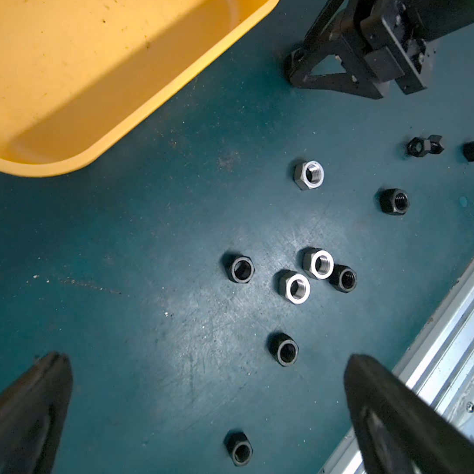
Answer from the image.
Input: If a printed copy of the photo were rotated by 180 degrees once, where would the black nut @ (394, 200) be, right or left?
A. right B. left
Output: B
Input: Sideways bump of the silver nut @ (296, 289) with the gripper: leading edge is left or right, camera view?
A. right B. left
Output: A
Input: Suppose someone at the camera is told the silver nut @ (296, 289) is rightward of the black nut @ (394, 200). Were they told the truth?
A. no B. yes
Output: A
